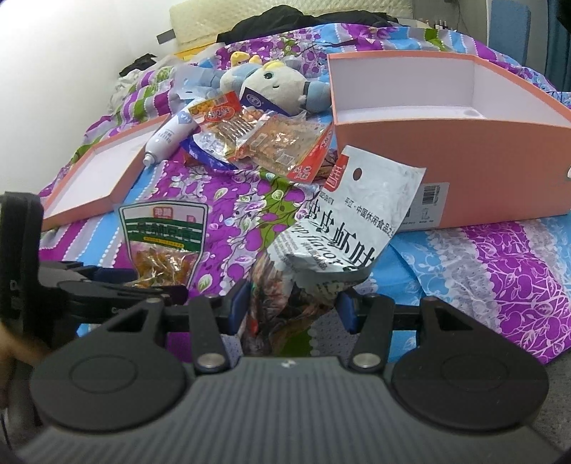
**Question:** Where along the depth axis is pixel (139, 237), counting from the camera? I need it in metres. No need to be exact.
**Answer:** That's 0.26 metres.

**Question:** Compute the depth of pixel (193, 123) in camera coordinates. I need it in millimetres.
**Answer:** Pixel (193, 123) sits about 529 millimetres away.

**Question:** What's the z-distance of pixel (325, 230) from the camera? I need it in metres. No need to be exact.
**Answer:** Maybe 0.14 metres.

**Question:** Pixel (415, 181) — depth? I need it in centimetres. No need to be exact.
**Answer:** Maybe 10 centimetres.

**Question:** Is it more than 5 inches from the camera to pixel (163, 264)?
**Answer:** yes

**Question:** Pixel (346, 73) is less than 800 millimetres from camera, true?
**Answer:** yes

